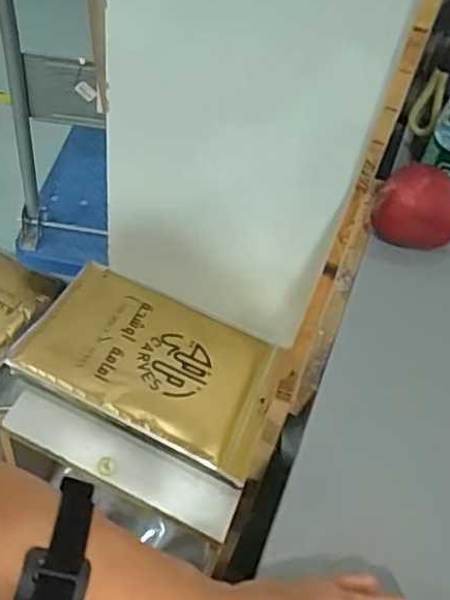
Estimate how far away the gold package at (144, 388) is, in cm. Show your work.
Edge pixels: (33, 324), (274, 445)
Physical span: about 40.5 cm
Apparent span = sqrt((274 - 33)^2 + (445 - 324)^2) = 270 px
Focal length: about 610 px
Depth = focal length * physical span / apparent span = 610 * 40.5 / 270 = 91.5 cm
